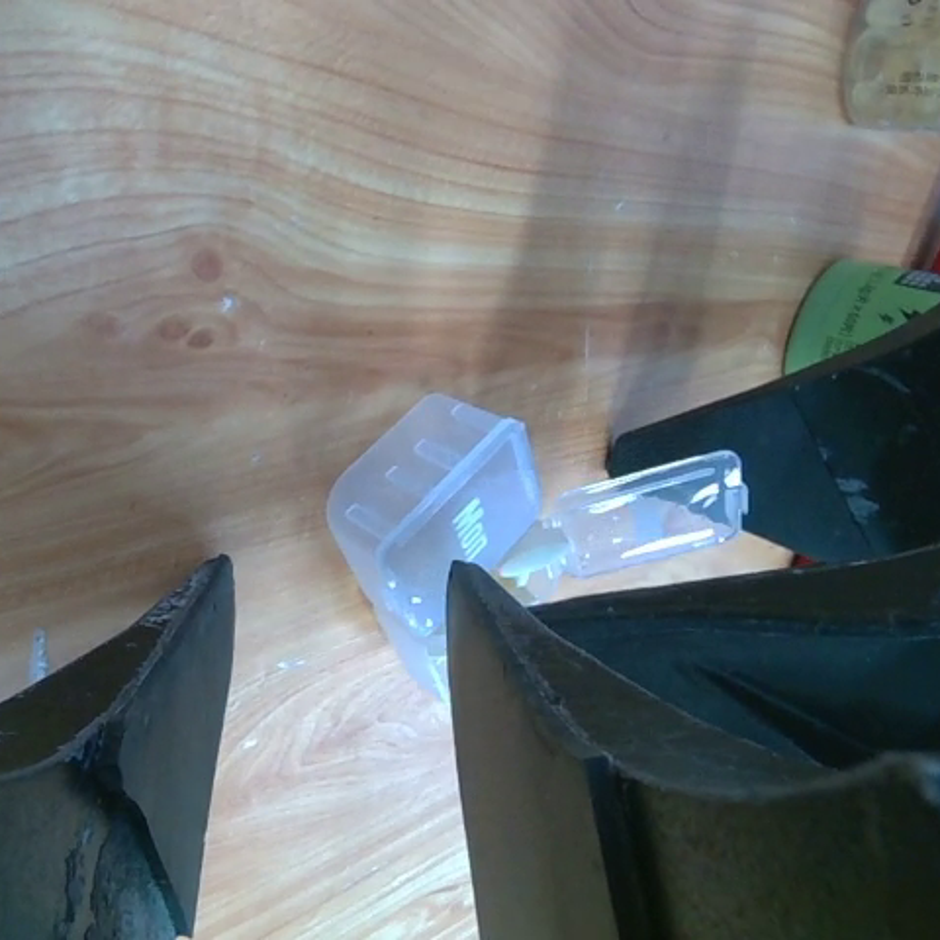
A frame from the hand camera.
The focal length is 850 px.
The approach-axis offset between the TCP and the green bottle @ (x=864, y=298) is 132 mm.
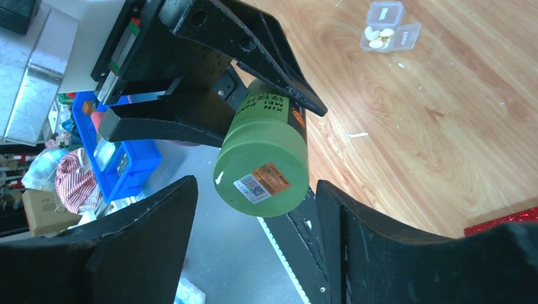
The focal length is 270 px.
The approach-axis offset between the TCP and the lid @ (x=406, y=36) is 220 mm.
